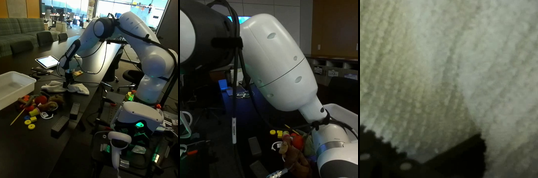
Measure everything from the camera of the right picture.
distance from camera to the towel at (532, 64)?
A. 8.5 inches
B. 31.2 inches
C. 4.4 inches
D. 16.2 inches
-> C. 4.4 inches
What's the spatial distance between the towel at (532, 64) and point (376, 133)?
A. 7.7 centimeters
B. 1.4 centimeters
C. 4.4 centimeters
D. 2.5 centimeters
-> A. 7.7 centimeters
